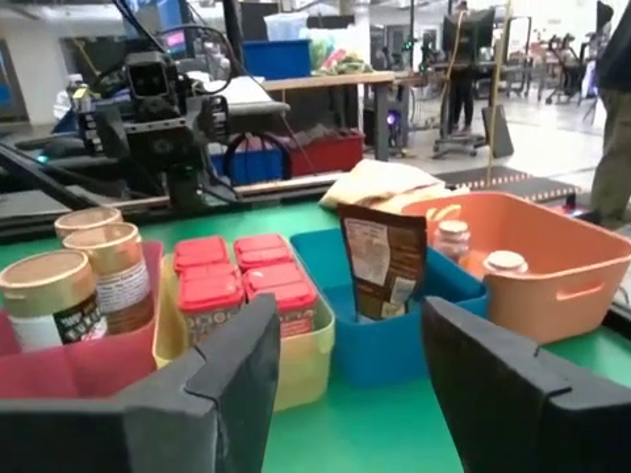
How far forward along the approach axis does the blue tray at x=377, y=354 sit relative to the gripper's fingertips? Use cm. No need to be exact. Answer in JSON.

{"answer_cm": 17}

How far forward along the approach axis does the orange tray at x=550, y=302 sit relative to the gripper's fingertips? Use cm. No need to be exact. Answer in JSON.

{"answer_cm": 19}

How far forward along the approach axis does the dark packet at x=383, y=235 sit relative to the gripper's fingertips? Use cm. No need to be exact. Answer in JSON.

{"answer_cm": 24}

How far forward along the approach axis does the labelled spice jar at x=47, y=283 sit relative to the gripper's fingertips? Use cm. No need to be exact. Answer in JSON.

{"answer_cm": 15}

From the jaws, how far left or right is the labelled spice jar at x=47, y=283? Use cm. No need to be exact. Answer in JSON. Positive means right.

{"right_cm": -18}

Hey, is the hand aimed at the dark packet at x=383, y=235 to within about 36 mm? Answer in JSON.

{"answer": false}

